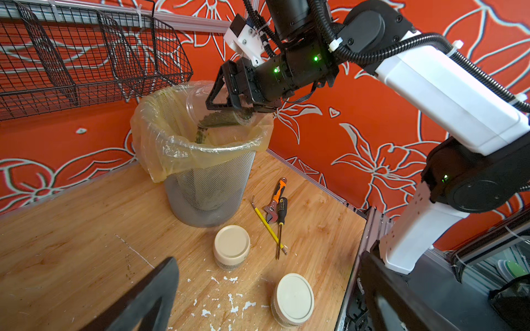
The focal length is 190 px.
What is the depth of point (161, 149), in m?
0.319
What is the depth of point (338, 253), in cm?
55.9
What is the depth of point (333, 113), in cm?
70.1
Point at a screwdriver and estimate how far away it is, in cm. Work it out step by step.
Position in the image: (282, 203)
Edges: (278, 259), (282, 196)
Size in pixels = √((282 - 278)² + (259 - 196)²) = 63 px
Real size ≈ 18.5 cm
Distance = focal length × real size / size in pixels = 190 × 18.5 / 63 = 55.8 cm
